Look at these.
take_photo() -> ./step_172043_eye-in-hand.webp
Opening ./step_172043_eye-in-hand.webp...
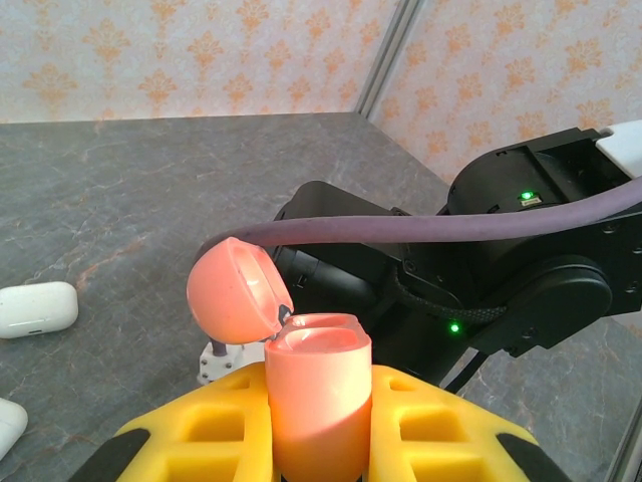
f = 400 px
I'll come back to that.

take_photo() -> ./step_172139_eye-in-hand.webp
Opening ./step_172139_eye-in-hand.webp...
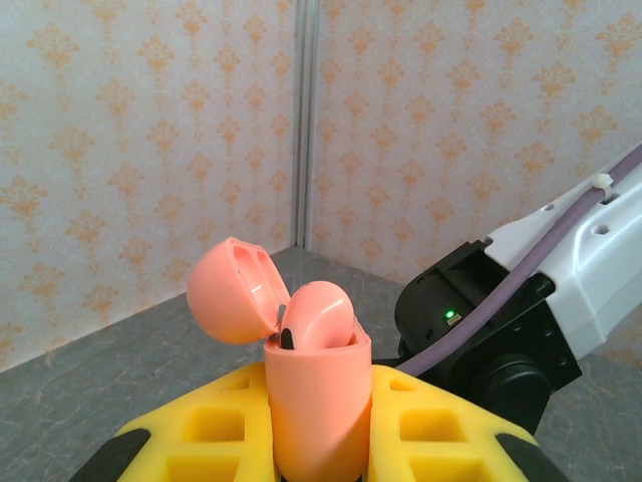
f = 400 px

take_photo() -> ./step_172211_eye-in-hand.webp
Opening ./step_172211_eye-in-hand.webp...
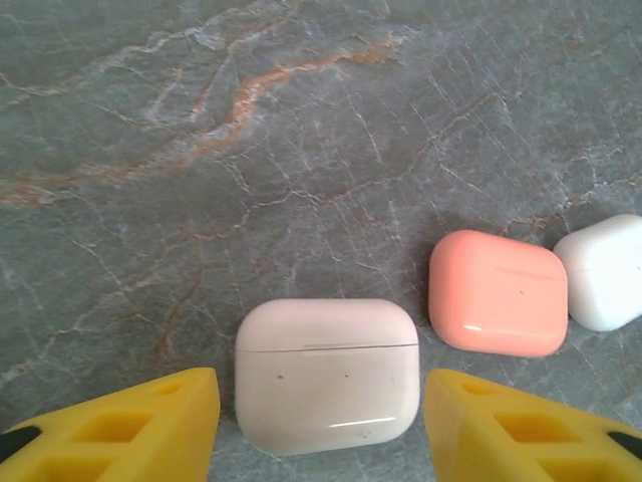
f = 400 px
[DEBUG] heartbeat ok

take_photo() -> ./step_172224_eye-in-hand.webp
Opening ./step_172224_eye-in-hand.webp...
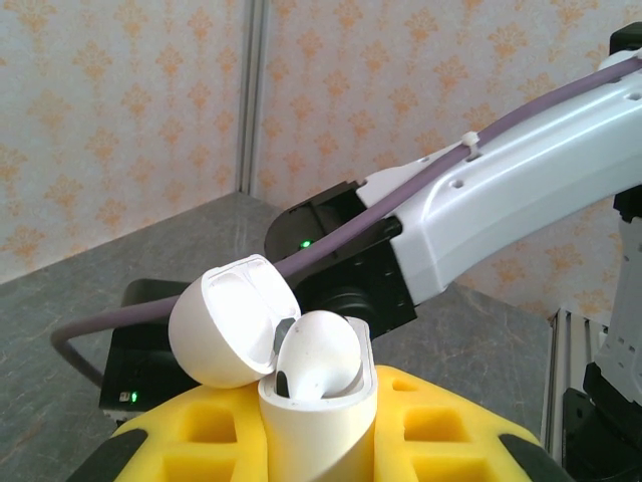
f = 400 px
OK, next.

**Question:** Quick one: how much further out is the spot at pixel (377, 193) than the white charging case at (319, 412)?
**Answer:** about 149 millimeters

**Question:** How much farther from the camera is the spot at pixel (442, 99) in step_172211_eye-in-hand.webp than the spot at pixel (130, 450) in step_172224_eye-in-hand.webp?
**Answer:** 113 millimeters

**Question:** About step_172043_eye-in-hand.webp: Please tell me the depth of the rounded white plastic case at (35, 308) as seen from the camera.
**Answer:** about 308 millimeters

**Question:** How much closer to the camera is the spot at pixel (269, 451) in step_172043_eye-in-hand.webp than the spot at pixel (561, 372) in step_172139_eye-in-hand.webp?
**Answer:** 123 millimeters

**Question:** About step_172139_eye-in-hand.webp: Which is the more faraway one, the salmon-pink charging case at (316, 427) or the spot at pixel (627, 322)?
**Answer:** the spot at pixel (627, 322)

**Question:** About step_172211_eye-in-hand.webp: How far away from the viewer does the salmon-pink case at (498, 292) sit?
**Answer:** about 142 millimeters

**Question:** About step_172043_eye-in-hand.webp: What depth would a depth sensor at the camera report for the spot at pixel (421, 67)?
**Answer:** about 821 millimeters

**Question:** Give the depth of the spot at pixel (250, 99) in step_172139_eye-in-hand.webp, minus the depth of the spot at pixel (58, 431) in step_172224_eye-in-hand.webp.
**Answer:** 396 millimeters

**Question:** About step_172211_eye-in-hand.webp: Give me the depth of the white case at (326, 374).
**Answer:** about 113 millimeters

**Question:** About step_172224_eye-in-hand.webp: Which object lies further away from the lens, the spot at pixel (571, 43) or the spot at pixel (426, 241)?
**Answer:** the spot at pixel (571, 43)

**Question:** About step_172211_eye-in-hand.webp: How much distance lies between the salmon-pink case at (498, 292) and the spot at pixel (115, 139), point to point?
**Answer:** about 140 millimeters

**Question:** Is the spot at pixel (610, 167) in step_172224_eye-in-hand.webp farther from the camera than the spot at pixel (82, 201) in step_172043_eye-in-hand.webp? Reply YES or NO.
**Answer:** NO

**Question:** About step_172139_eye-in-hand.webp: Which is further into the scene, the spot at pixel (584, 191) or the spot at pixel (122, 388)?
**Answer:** the spot at pixel (122, 388)

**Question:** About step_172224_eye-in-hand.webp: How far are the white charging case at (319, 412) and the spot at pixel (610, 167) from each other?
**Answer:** about 205 millimeters

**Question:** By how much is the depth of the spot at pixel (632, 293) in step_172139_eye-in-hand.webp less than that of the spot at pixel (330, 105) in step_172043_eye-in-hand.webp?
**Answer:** 691 millimeters

